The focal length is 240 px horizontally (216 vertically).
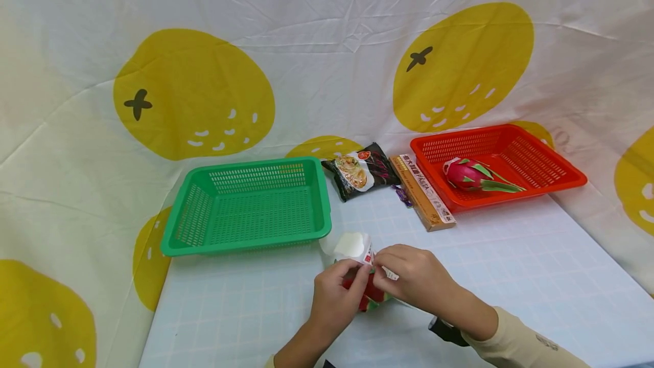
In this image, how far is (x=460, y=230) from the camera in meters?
0.592

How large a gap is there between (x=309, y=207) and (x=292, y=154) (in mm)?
187

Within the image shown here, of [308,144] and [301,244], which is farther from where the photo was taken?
[308,144]

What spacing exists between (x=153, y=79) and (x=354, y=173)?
50.2cm

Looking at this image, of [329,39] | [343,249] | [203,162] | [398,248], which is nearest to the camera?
[398,248]

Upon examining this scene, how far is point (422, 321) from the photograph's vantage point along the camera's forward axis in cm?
43.1

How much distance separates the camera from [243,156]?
2.258ft

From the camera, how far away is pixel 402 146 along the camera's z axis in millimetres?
747

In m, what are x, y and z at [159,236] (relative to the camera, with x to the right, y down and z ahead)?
(-0.384, 0.135, 0.538)

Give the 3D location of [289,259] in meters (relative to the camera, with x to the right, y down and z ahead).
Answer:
(-0.092, 0.202, 0.560)

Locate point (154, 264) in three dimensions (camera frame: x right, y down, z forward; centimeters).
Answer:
(-37.9, 19.7, 51.7)

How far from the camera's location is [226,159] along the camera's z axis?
27.09 inches

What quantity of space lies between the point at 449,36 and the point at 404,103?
0.174 m

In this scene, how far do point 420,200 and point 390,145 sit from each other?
0.218 meters

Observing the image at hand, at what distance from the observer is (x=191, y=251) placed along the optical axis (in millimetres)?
537

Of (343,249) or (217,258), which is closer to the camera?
(343,249)

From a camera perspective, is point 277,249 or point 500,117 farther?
point 500,117

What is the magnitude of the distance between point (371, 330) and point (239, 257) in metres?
0.333

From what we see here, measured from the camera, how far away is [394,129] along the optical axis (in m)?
0.697

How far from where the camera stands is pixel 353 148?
2.408 ft

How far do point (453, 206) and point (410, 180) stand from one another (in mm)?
134

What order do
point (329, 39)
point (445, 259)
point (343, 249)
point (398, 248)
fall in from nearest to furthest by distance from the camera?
point (398, 248), point (343, 249), point (329, 39), point (445, 259)

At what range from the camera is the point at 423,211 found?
604 millimetres
